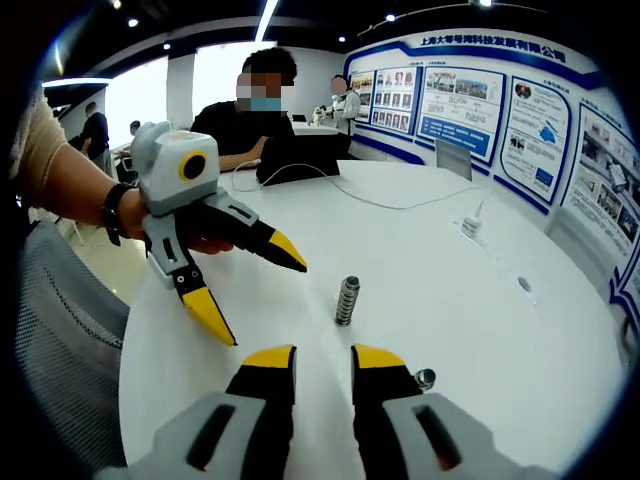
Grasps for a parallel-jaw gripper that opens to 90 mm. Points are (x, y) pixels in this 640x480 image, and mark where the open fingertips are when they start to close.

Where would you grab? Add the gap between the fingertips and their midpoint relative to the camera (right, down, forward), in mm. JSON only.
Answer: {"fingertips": [[320, 304], [370, 303]], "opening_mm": 46, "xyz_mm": [20, 51, 184]}

